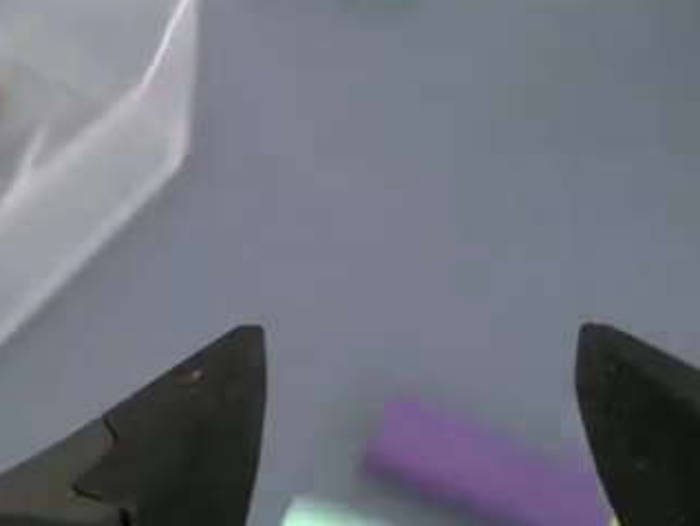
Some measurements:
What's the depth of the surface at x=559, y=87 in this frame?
That's 32.3cm.

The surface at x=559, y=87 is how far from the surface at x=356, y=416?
About 18.5cm.

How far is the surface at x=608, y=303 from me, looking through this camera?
Approximately 26.2cm.

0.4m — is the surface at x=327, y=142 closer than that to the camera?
Yes.

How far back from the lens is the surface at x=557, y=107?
About 31.6cm from the camera.

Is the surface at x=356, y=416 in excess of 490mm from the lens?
No.

